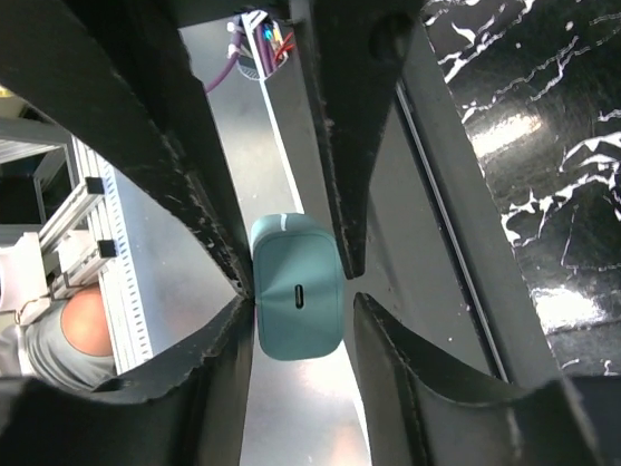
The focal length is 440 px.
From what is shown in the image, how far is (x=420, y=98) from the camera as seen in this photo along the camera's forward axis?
0.341 meters

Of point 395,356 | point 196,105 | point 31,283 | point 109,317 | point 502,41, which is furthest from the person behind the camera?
point 31,283

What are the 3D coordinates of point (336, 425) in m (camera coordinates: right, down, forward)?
(0.024, 0.177, 0.397)

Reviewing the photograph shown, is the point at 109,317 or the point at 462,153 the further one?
the point at 109,317

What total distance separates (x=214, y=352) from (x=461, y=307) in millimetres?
265

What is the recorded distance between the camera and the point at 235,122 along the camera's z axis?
477mm

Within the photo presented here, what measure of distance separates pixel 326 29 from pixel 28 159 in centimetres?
303.6

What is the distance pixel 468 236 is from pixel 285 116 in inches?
8.27

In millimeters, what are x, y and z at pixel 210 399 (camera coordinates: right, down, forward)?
(-19, 31, 80)

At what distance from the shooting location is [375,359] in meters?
0.093

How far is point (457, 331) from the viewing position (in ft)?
1.052

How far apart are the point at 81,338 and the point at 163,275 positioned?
0.307 metres

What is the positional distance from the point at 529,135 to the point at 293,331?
23.3 cm

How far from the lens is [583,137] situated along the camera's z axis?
26.8 centimetres

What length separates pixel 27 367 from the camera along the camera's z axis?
2.943ft

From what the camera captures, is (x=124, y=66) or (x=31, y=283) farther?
(x=31, y=283)

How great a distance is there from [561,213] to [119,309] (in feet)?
2.021

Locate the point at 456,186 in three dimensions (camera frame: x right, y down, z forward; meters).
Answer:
(0.108, -0.034, 0.325)

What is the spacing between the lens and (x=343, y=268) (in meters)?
0.129

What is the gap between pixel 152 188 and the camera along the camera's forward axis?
0.090 m

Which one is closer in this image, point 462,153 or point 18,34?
point 18,34

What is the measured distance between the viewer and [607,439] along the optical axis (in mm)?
30

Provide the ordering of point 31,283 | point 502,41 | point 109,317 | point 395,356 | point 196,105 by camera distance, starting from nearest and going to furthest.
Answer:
1. point 395,356
2. point 196,105
3. point 502,41
4. point 109,317
5. point 31,283
